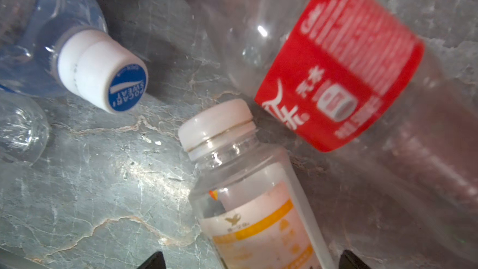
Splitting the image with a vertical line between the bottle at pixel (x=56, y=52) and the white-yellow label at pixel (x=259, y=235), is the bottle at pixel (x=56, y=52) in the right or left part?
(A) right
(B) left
(B)
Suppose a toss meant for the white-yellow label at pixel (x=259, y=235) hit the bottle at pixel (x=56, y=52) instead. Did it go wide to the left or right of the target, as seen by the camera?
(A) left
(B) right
(A)
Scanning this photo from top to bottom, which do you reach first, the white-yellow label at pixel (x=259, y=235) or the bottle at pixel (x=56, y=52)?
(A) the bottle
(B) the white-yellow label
(A)
